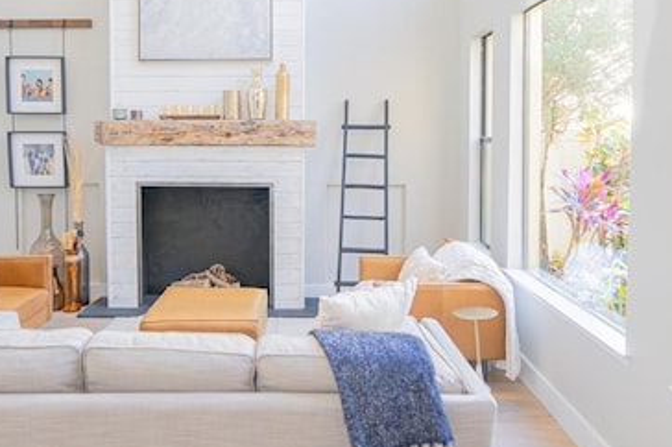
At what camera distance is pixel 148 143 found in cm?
543

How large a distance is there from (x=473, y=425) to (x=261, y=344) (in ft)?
2.53

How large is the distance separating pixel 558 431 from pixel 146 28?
4420 millimetres

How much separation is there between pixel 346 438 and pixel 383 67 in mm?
4383

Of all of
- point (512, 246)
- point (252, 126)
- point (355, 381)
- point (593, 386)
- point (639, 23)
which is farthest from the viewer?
point (252, 126)

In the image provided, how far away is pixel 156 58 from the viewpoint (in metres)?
5.56

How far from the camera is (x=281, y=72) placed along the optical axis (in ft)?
18.1

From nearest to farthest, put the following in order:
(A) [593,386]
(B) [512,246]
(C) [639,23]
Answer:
(C) [639,23] → (A) [593,386] → (B) [512,246]

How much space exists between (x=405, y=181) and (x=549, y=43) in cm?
242

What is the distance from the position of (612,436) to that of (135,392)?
2.09 m

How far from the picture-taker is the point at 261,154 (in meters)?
5.59

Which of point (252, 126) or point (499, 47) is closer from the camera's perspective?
point (499, 47)

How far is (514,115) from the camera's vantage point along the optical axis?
4.34 m

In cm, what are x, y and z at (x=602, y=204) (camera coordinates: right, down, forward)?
(136, -11, 337)

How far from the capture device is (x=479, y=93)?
5585 millimetres

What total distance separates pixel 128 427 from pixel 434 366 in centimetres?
107

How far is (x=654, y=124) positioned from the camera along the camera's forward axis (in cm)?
257

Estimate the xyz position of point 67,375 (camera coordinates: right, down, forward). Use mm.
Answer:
(-926, 518, 2261)

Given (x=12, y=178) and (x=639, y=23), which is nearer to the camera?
(x=639, y=23)

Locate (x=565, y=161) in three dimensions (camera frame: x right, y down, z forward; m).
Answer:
(1.33, -0.37, 3.81)

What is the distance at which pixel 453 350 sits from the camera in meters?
2.78

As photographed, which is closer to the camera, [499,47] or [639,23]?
[639,23]

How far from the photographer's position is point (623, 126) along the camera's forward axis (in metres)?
3.06
